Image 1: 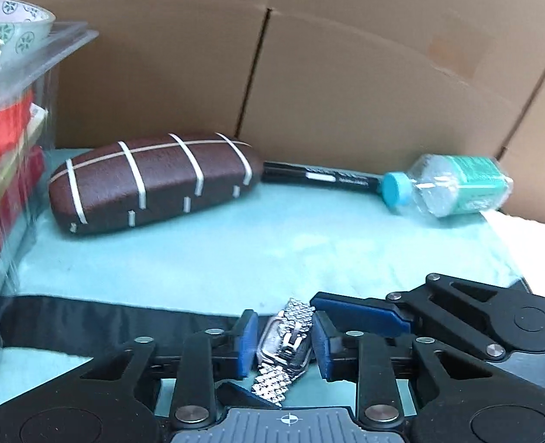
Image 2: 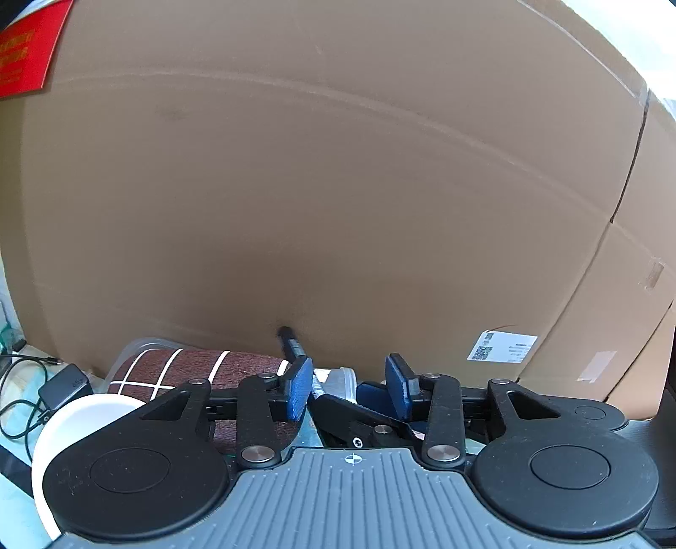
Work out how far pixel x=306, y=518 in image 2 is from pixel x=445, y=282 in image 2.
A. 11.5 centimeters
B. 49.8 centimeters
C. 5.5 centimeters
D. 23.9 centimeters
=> D.
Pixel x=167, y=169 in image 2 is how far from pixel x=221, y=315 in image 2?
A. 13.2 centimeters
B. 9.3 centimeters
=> A.
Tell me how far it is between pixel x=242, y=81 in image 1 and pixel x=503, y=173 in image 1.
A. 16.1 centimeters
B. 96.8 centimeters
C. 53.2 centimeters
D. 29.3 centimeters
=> D.
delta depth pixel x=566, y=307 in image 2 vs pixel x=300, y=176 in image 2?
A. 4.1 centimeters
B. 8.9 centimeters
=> B.
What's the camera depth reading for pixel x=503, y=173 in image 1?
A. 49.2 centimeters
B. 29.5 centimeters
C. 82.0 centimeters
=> B.
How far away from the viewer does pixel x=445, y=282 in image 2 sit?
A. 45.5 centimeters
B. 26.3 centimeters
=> B.
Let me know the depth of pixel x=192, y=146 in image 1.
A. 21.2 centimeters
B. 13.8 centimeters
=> A.
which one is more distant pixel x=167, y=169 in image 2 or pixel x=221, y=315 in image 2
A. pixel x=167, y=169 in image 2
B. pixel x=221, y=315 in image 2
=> B.
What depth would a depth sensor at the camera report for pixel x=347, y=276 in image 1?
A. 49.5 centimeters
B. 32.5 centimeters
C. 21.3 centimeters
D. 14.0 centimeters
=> C.
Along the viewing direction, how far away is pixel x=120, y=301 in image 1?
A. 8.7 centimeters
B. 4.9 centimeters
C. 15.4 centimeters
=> C.
